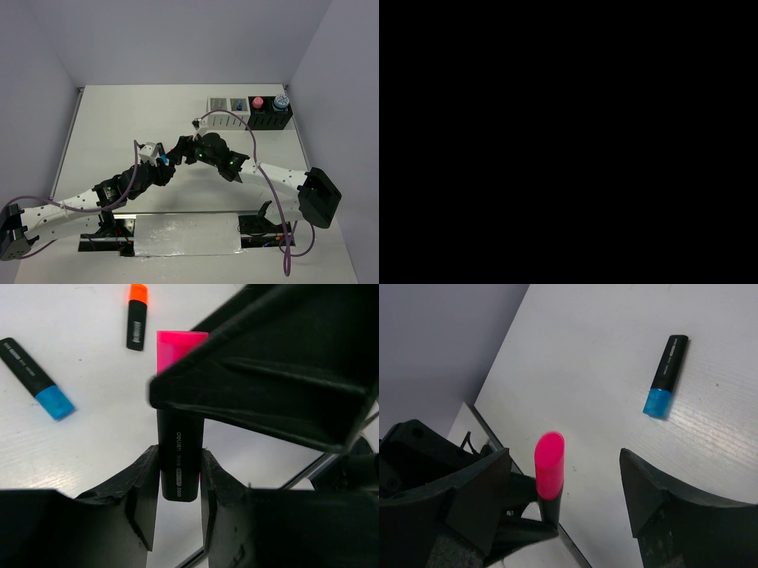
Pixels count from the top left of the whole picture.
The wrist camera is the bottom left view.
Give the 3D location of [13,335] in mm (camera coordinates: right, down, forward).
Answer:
(-203, -106, 265)

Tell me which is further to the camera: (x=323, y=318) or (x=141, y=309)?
(x=141, y=309)

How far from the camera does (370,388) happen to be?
0.08 m

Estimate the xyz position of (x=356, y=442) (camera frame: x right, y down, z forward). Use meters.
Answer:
(0.340, 0.029, 0.467)

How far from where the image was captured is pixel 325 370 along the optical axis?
0.269ft

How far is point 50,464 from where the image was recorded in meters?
0.25

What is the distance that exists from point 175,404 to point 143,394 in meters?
0.23

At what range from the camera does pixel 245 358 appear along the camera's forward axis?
0.09 m

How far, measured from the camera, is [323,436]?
0.291 ft

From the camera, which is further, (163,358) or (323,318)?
(163,358)

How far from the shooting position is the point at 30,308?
11.06 inches

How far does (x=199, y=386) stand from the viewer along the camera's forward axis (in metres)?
0.09

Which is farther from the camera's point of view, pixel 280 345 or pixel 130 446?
pixel 130 446

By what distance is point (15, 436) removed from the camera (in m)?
0.24

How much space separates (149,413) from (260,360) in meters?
0.24

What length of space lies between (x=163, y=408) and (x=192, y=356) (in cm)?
2.4

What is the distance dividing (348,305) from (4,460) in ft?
0.96
